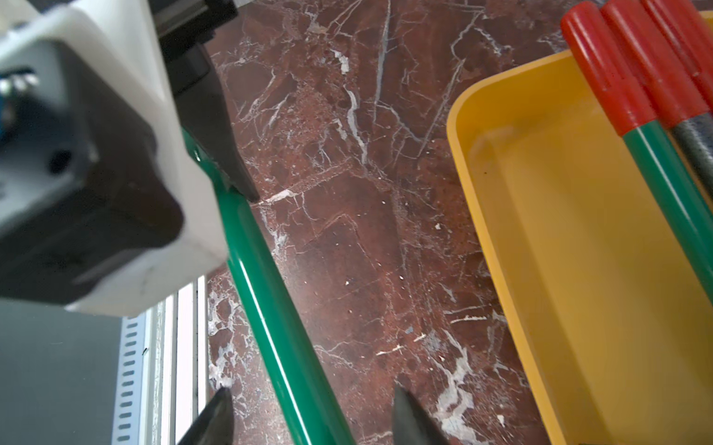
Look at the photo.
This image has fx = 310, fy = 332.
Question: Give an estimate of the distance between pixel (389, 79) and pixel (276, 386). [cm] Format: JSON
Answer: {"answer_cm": 40.0}

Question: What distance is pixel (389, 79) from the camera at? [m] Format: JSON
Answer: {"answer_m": 0.436}

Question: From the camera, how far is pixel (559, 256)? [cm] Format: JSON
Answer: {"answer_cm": 32.7}

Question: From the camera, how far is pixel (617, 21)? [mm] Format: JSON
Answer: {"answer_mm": 293}

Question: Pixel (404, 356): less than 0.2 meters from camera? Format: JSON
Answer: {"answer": false}

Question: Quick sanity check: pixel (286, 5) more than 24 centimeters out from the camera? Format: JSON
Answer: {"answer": true}

